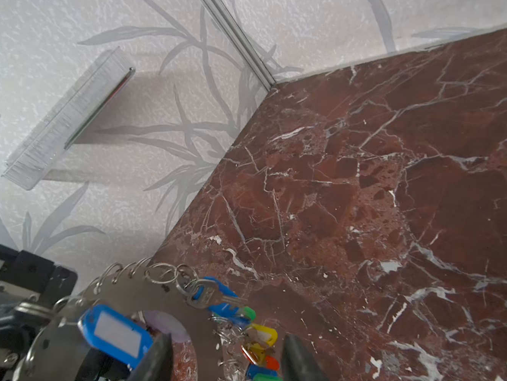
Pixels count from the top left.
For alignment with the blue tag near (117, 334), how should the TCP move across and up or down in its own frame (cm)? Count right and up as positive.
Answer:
(-5.3, -3.1)
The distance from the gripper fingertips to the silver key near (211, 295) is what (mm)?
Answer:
62
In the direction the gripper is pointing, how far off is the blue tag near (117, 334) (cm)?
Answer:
2.8
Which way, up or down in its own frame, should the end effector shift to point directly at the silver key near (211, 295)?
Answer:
down
